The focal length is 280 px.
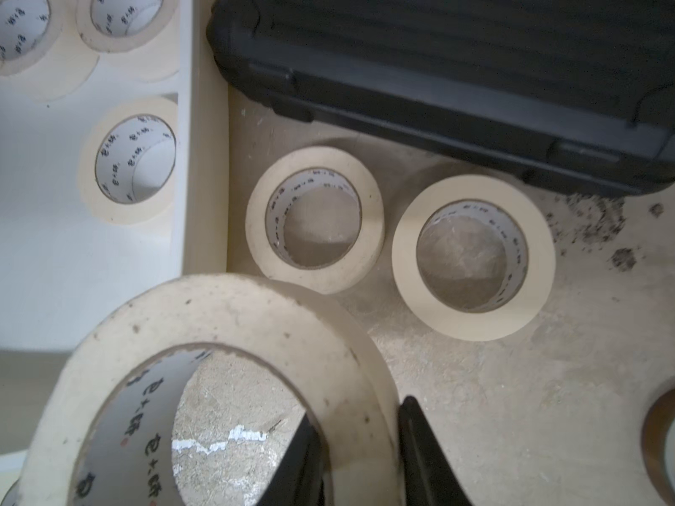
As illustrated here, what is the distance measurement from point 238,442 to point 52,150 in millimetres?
352

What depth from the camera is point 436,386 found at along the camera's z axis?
0.227 meters

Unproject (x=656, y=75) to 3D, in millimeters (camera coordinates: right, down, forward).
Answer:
(197, -102, 159)

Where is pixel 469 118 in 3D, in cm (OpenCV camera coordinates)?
(9.2, -8.7, 19.0)

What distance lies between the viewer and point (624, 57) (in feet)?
0.539

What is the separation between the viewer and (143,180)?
1.013 feet

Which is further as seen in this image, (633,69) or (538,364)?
(538,364)

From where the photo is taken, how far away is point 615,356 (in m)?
0.205

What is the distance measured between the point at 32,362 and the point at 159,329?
12.81 inches

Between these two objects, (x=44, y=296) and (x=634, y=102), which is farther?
(x=44, y=296)

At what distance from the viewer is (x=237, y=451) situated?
0.823 feet

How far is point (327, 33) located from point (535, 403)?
0.307 metres

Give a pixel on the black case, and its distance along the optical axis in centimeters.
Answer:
(484, 65), 18.2 centimeters

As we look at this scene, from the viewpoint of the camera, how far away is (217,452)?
10.00 inches

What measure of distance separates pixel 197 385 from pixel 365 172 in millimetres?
229

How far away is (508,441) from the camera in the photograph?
0.211 meters

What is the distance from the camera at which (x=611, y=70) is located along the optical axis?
0.540 feet

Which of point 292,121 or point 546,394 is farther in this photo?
point 292,121
